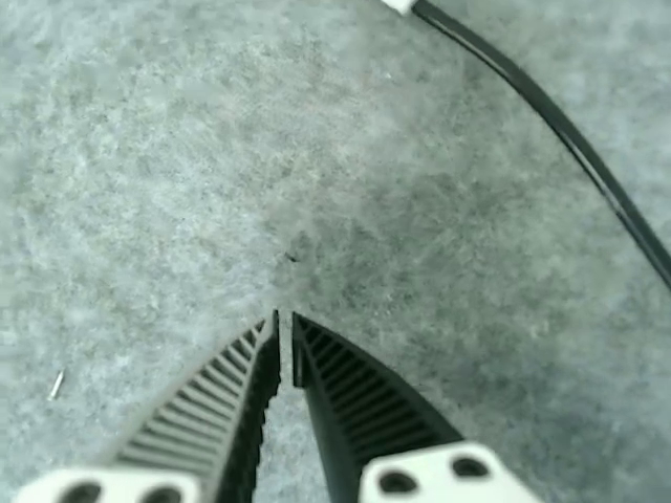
Can you tell how far pixel (315, 342) is from the camera?
The depth is 4.3 inches.
Report the depth value at pixel (440, 36).
4.8 inches or so.
Camera distance of pixel (570, 191)?
The depth is 4.5 inches.
Q: distance between pixel (570, 191) and pixel (189, 435)?
approx 3.9 inches
Which is nearer to us in this shot, pixel (383, 263) or pixel (189, 435)?
pixel (189, 435)
Find the depth of pixel (65, 114).
I'd say 5.6 inches.
